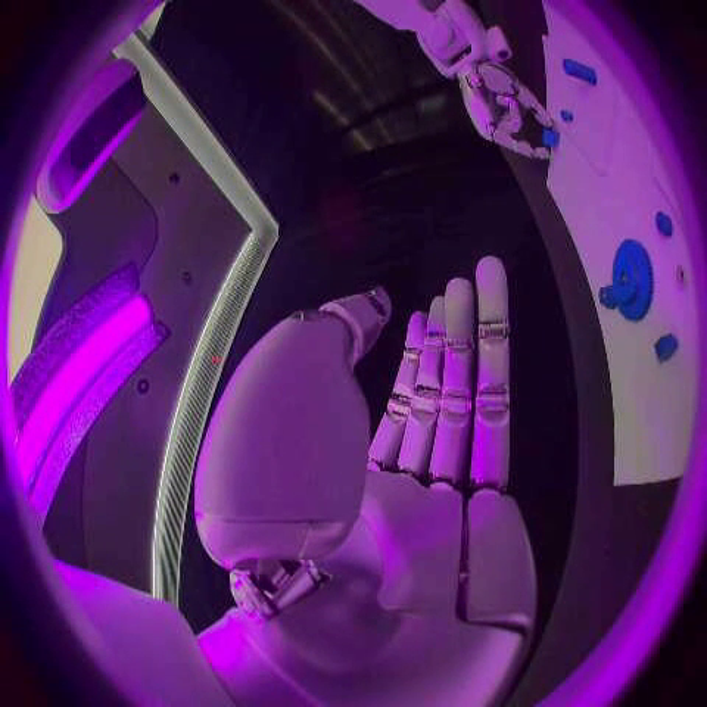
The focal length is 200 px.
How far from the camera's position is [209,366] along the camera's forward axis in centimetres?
125.3

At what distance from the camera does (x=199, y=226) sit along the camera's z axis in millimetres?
1152

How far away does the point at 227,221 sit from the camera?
1350 millimetres

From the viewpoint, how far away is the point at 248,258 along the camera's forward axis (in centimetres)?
147.3

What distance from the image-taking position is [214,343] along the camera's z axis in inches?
50.09

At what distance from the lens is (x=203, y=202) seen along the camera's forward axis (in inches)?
45.17

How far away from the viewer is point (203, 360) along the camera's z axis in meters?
1.22

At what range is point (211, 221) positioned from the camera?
1.23 meters
